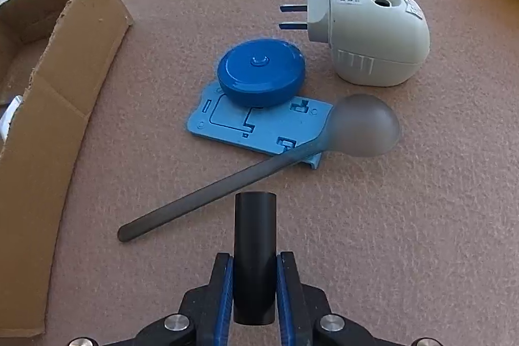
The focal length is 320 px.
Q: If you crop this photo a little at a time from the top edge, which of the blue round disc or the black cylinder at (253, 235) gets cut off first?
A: the blue round disc
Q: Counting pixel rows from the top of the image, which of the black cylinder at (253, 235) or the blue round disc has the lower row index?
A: the blue round disc
